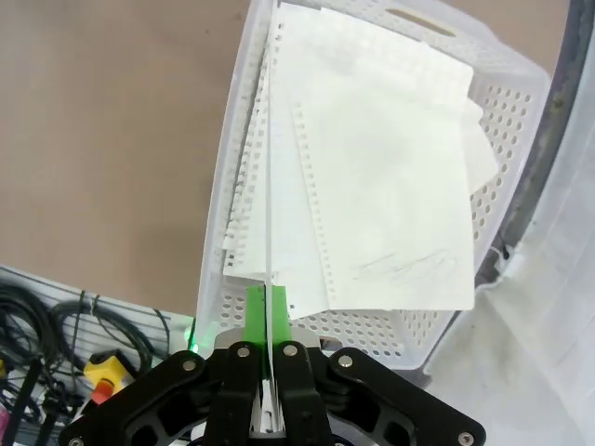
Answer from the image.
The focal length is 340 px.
### What's the z-distance of the point at <456, 348> from the camera?
[1] 1496 millimetres
[2] 832 millimetres
[1] 1496 millimetres

### 670 millimetres: is the point at <210, 325> farther than that from the camera?
[1] Yes
[2] No
[2] No

### What's the camera's distance to the white basket at <506, 94>?
[1] 477 millimetres
[2] 325 millimetres
[3] 222 millimetres
[4] 151 millimetres
[3] 222 millimetres

### Say the depth of the point at <108, 354>.
[1] 553 millimetres
[2] 268 millimetres
[1] 553 millimetres

### How far would I have to move to get from the point at <210, 325> to the point at <456, 348> in a straight line?
[1] 1584 millimetres
[2] 2434 millimetres
[3] 5746 millimetres
[4] 3739 millimetres
[1] 1584 millimetres

